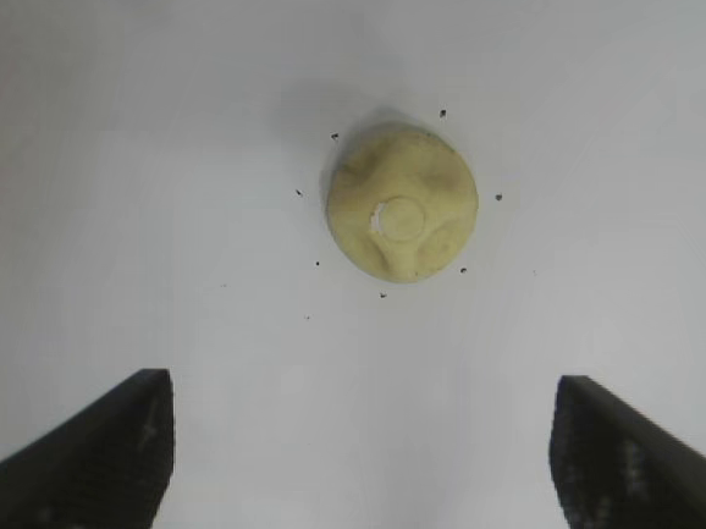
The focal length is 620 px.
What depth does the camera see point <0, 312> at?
Around 29.8 cm
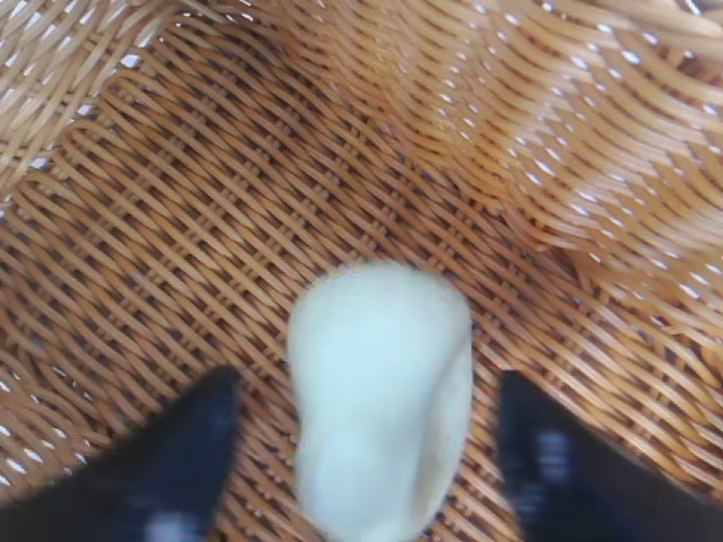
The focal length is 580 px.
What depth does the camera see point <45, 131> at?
Around 17.4 cm
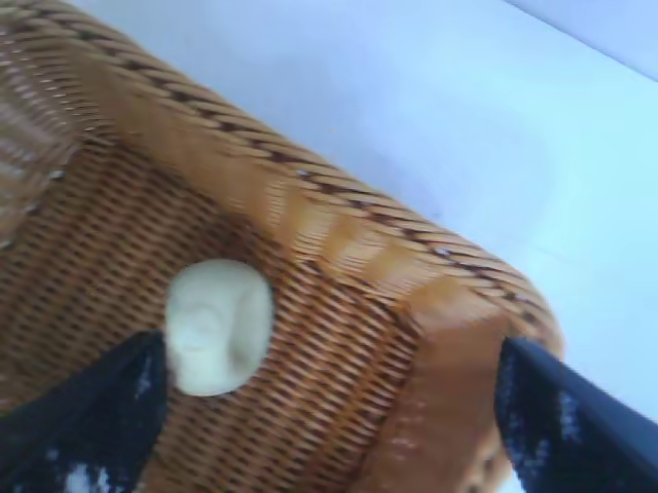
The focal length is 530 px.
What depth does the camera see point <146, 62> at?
Around 20.8 cm
